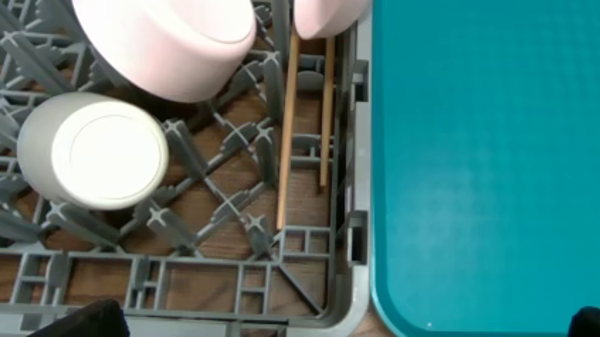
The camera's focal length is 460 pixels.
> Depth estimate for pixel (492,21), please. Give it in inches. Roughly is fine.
16 in.
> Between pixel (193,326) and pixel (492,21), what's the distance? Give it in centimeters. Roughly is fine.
36 cm.
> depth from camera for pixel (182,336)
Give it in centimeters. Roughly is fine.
22 cm.
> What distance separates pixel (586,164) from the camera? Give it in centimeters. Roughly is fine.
36 cm.
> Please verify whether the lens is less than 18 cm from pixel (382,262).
No.
